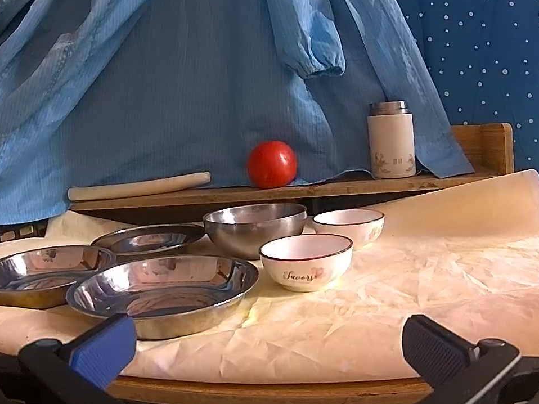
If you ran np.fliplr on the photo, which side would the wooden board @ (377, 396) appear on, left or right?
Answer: left
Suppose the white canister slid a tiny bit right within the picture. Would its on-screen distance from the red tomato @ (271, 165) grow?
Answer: yes
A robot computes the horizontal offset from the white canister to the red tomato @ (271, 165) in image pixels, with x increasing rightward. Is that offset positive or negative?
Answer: negative
